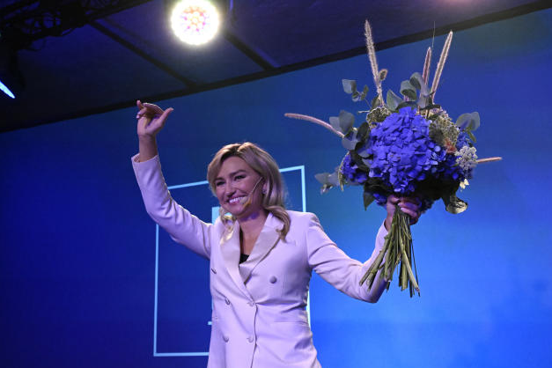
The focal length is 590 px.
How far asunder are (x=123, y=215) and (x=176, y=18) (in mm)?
1915

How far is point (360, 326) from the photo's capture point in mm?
3701

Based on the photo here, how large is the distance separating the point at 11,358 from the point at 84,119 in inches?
80.9

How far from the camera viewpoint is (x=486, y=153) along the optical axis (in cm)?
370

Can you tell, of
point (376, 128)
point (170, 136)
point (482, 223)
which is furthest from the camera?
point (170, 136)

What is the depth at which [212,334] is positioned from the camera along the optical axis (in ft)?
5.48

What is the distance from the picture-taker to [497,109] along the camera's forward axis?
12.1 ft

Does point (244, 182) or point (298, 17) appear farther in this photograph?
point (298, 17)

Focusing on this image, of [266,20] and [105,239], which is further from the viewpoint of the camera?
[105,239]

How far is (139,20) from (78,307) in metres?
2.29

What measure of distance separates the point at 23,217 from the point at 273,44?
266 centimetres

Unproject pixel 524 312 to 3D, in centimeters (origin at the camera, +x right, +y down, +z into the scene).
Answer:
(136, 70, 337)

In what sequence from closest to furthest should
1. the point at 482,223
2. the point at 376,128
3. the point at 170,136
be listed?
1. the point at 376,128
2. the point at 482,223
3. the point at 170,136

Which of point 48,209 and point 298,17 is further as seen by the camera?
point 48,209

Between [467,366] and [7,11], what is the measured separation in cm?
354

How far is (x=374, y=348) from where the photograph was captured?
3.63 meters

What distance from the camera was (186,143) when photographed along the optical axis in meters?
4.54

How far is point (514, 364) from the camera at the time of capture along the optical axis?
10.9 ft

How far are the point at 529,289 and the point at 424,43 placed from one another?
65.8 inches

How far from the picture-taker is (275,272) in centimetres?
159

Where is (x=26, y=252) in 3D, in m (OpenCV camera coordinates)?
(-2.11, 0.58, 4.96)

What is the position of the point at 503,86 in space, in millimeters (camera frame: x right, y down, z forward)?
(1387, -598, 3694)

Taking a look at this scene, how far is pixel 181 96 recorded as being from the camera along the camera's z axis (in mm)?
4710
